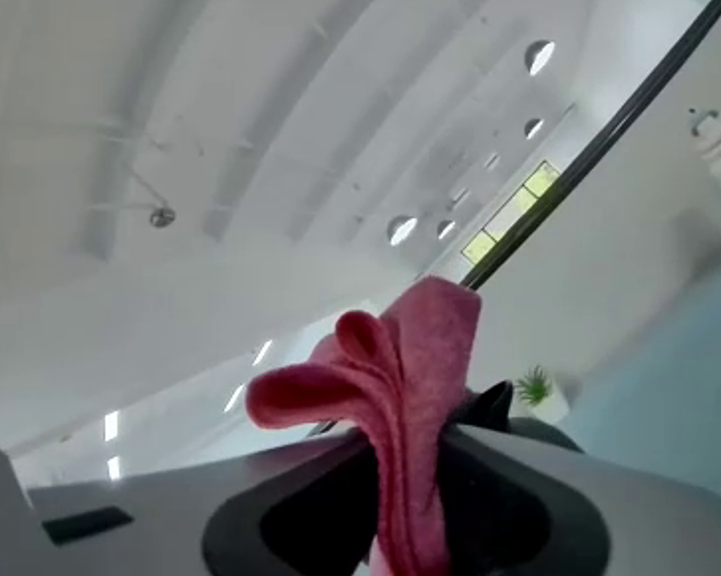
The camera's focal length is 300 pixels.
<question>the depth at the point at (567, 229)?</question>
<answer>~0.368 meters</answer>
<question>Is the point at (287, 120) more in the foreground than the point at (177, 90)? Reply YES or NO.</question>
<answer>NO</answer>
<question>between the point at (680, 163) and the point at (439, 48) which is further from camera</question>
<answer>The point at (439, 48)</answer>
